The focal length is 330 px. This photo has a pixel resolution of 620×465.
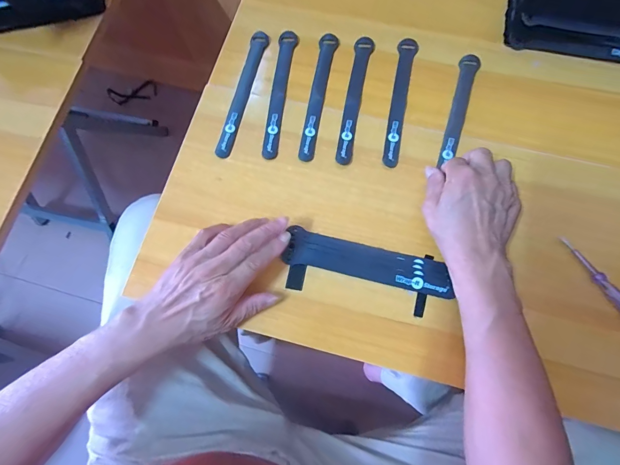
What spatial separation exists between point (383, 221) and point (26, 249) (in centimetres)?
100.9

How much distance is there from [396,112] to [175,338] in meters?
0.379

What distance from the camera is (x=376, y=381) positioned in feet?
2.451

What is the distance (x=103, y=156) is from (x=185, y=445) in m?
0.918

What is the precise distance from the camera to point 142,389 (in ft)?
1.248

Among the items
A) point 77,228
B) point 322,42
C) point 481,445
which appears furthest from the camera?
point 77,228

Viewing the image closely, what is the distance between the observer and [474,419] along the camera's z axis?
0.287m

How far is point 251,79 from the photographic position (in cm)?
45.3

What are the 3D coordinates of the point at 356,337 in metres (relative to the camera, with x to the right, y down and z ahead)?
(0.051, 0.114, 0.355)

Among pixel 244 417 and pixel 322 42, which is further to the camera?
pixel 322 42

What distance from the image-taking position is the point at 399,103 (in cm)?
43.4

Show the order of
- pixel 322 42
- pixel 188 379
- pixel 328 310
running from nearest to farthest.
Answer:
pixel 328 310, pixel 188 379, pixel 322 42

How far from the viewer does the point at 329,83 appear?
44.7cm

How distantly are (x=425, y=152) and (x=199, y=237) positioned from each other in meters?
0.294

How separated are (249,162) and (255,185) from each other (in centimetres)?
3.4

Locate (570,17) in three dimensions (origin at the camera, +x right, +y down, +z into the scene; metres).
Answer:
(0.338, -0.278, 0.421)

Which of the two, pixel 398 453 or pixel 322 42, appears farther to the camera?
pixel 322 42

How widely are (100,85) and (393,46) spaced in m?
0.962

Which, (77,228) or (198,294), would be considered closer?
(198,294)

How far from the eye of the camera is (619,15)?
0.417 meters

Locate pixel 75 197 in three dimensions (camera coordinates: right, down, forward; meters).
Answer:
(-0.686, -0.101, 0.953)

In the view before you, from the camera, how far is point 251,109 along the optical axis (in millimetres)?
439

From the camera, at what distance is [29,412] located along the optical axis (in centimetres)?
28.2
